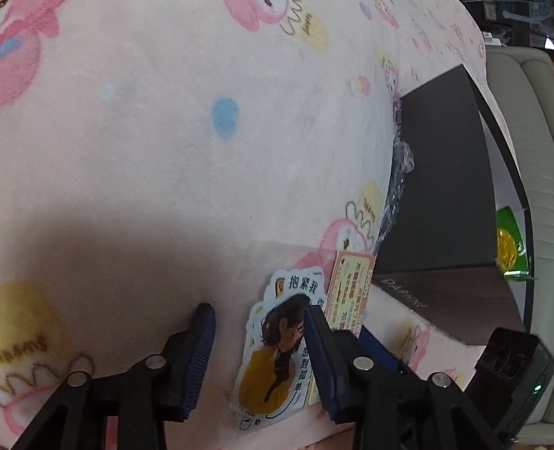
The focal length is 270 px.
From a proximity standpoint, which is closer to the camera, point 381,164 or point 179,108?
point 179,108

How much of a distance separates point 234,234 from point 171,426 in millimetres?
99

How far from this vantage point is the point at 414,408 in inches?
2.43

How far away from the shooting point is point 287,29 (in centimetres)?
13.5

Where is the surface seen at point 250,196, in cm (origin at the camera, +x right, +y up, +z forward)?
(-1.2, 1.3, 11.8)

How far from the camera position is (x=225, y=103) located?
0.358 feet

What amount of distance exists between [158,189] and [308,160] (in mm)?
82

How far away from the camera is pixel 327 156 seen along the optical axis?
0.15 metres

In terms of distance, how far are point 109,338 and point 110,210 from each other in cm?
4.6

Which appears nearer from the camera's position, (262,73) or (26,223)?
(26,223)

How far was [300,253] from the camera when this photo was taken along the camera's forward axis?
13.9 cm

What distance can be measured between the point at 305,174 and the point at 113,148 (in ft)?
0.31

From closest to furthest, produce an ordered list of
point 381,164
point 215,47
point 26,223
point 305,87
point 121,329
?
point 26,223 < point 121,329 < point 215,47 < point 305,87 < point 381,164

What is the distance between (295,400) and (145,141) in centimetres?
16.6

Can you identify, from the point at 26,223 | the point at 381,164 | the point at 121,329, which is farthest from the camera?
the point at 381,164

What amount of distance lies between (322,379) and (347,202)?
112 mm

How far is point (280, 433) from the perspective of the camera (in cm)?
14.7

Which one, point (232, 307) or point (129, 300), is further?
point (232, 307)

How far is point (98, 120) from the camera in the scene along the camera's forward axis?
75mm

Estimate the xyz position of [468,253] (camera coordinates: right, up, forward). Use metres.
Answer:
(0.120, -0.016, 0.138)

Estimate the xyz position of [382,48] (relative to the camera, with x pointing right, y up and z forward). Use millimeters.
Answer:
(124, 203, 246)

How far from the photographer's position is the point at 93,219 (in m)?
0.07

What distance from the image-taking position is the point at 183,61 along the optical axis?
9.6cm
